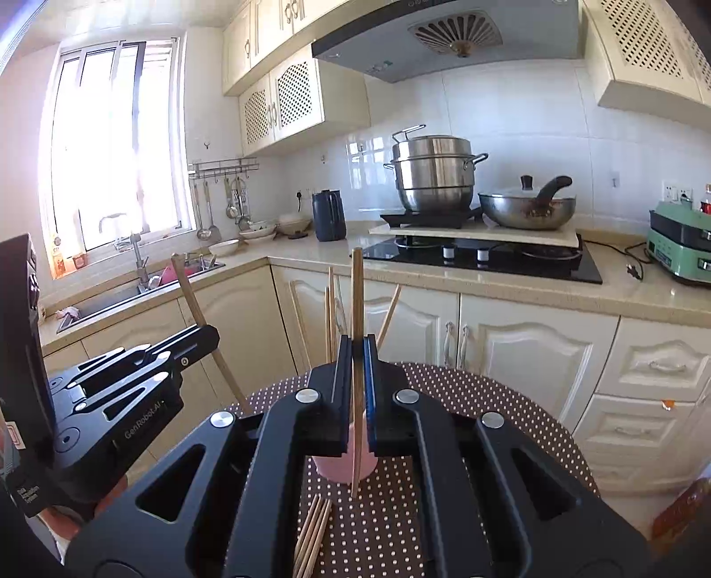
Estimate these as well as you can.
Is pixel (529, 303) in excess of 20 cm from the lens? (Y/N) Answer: Y
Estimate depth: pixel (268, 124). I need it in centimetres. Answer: Maybe 129.0 cm.
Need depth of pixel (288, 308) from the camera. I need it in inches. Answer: Approximately 46.1 in.
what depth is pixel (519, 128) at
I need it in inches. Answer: About 32.7 in.
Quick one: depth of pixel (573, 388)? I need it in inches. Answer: Depth: 18.9 in.
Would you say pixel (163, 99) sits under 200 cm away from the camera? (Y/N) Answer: Y
